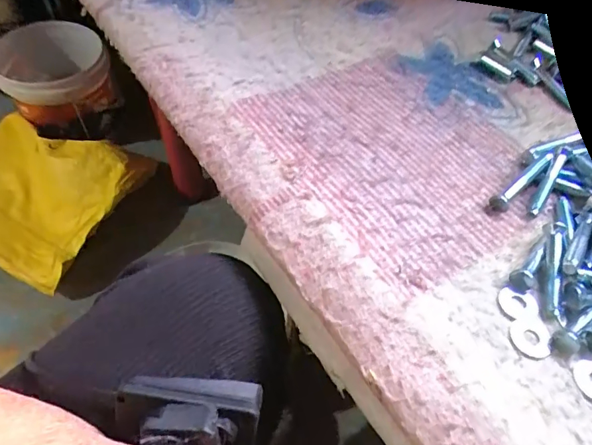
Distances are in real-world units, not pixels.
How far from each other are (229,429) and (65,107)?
78.0cm

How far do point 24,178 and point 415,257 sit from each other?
2.638 feet

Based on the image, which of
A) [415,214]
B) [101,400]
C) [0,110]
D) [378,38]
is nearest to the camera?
[101,400]

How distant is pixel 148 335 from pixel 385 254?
144mm

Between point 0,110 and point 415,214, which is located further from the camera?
point 0,110

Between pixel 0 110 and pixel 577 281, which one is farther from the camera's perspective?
pixel 0 110

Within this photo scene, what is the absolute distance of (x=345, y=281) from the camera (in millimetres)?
251

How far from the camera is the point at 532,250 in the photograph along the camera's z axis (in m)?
0.27

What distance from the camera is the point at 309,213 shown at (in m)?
0.28

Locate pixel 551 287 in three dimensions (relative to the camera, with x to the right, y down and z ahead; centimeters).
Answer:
(14.4, 3.7, 25.3)

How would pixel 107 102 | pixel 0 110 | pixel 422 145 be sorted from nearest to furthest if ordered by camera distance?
pixel 422 145 → pixel 107 102 → pixel 0 110

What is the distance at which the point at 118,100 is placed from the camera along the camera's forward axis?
0.75m

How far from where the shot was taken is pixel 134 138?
892 millimetres

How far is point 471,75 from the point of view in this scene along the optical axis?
0.37 metres

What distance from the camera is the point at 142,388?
0.740ft

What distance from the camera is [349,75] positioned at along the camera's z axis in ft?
1.18

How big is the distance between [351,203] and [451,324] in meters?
0.09

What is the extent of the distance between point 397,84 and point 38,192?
707 mm

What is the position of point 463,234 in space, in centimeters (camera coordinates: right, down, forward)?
(10.5, 0.8, 28.0)

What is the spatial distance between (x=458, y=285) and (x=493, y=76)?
7.99 inches

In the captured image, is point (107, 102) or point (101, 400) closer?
point (101, 400)

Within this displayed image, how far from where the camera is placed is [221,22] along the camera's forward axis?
38.3 centimetres

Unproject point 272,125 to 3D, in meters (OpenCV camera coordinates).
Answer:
(-0.017, -0.070, 0.324)
